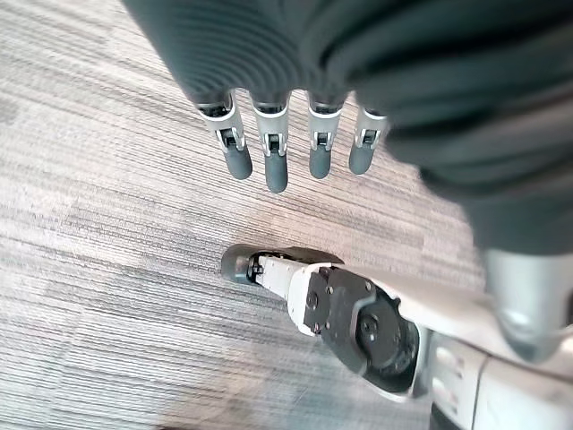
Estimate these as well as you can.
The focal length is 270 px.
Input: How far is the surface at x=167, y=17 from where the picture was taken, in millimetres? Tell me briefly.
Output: The depth of the surface at x=167, y=17 is 48 millimetres.
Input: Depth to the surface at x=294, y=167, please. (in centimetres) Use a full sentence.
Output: The camera is separated from the surface at x=294, y=167 by 47.7 centimetres.
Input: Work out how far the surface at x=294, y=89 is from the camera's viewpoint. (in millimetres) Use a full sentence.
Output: Seen from the camera, the surface at x=294, y=89 lies at a depth of 73 millimetres.
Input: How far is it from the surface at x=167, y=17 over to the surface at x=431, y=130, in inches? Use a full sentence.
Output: The segment joining the surface at x=167, y=17 and the surface at x=431, y=130 has a length of 2.2 inches.
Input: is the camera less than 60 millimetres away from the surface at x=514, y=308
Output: no
